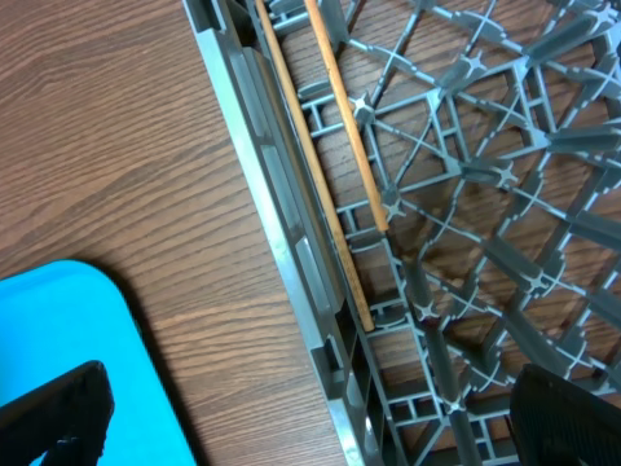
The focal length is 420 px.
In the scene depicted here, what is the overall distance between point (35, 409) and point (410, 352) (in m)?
0.267

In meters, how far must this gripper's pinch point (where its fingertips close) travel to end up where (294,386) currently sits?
0.253

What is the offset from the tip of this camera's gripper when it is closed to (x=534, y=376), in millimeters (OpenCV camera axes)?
(47, -5, -8)

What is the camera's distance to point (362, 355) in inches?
11.17

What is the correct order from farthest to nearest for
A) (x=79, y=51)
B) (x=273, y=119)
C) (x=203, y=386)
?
(x=203, y=386), (x=79, y=51), (x=273, y=119)

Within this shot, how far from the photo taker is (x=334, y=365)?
0.222 m

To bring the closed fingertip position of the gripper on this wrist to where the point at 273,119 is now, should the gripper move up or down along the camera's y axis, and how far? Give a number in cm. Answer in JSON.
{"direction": "up", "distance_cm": 9.8}

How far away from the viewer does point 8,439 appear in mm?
64

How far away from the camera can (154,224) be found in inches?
12.76

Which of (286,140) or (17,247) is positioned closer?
(286,140)

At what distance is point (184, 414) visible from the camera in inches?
13.94

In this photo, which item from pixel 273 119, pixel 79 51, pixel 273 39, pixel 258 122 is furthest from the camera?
pixel 79 51

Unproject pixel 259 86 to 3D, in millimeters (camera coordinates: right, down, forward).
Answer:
(-28, -80, 229)

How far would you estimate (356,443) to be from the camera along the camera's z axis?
0.708 feet

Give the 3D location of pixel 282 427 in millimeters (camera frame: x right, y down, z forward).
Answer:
(-23, 158, 341)

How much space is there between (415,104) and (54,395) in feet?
0.824

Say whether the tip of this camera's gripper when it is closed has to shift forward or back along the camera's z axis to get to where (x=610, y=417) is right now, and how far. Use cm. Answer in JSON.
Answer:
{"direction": "back", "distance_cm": 2.7}

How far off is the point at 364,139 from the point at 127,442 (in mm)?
329

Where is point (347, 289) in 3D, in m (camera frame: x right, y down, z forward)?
(0.025, 0.038, 0.284)

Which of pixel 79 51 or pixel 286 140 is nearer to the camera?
pixel 286 140

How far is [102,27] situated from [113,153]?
9.0 centimetres

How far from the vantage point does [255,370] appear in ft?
1.098

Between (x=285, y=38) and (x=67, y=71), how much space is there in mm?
169

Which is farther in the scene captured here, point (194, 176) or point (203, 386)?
point (203, 386)

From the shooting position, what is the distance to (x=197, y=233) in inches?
12.59

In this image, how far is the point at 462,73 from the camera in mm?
244

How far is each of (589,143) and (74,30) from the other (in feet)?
1.158
